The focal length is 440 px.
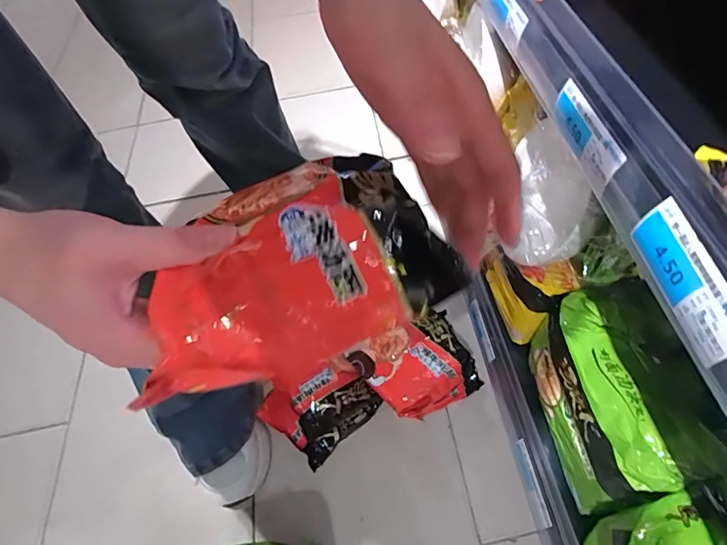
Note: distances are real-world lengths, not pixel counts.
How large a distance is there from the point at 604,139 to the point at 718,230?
10.3 centimetres

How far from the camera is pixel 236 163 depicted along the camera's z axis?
64.5cm

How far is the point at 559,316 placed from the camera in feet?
1.451

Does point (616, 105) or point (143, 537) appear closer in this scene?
point (616, 105)

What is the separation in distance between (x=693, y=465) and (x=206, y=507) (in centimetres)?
62.7

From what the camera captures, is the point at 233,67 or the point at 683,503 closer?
the point at 683,503

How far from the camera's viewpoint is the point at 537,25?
0.379 metres

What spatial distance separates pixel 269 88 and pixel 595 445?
57.9 cm

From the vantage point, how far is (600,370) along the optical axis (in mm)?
401

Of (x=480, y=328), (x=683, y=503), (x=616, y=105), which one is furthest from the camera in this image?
(x=480, y=328)

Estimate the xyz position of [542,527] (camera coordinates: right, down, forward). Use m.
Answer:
(0.204, 0.289, 0.481)

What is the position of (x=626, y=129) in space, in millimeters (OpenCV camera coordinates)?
(181, -98, 286)

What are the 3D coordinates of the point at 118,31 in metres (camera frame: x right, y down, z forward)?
(-0.244, -0.244, 0.475)

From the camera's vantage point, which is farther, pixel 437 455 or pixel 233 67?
pixel 437 455

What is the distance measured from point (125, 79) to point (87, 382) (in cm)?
80.0

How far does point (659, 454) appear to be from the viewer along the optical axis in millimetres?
348

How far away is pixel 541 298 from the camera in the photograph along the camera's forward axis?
46.9cm

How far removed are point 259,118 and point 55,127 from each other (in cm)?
23.6

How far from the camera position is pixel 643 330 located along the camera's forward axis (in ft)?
1.336

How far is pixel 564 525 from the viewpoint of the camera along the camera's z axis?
1.481ft

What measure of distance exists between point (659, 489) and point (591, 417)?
74 mm

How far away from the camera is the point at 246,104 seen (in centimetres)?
58.0

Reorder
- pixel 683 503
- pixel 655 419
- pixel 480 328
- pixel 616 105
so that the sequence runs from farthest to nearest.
1. pixel 480 328
2. pixel 655 419
3. pixel 683 503
4. pixel 616 105
